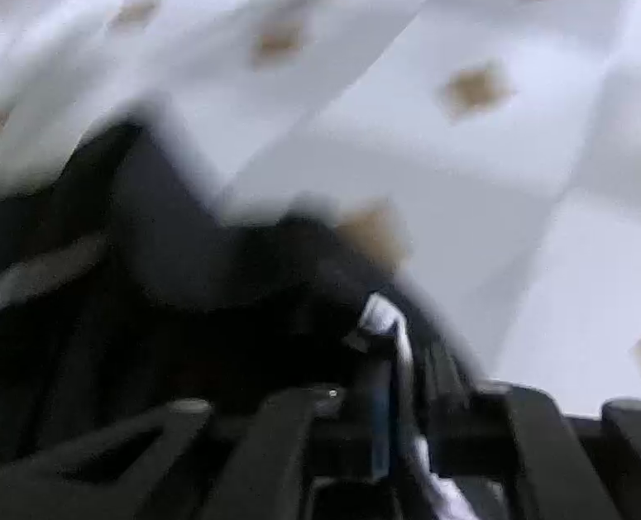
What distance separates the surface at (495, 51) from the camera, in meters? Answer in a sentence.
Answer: The z-distance from the camera to the surface at (495, 51) is 0.448 m.
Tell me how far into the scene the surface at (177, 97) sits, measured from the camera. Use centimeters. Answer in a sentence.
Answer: The estimated depth of the surface at (177, 97) from the camera is 42.1 cm.
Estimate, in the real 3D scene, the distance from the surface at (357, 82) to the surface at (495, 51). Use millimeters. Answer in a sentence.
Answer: Measured in 3D, the distance from the surface at (357, 82) to the surface at (495, 51) is 115 mm.
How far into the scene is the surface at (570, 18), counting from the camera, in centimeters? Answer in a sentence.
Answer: Relative to the camera, the surface at (570, 18) sits at a depth of 47.4 cm.
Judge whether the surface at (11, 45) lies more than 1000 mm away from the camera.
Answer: no
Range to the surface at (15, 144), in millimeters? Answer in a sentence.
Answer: Seen from the camera, the surface at (15, 144) lies at a depth of 407 mm.
